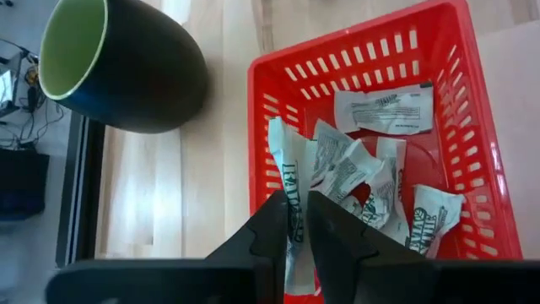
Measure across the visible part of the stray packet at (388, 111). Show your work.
Actual size ≈ 5.7 cm
Edge pixels: (335, 116), (432, 107)
Size in the image = √((432 − 335)² + (116 − 107)²) = 97 px
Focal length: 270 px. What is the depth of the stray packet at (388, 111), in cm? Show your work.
Distance from the camera = focal length × actual size ÷ size in the image = 270 × 5.7 ÷ 97 = 15.9 cm
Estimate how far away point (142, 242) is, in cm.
26.9
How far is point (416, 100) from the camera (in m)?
0.17
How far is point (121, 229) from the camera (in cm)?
28.8
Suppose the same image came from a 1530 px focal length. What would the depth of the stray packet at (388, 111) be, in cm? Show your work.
Distance from the camera = focal length × actual size ÷ size in the image = 1530 × 5.7 ÷ 97 = 89.9 cm
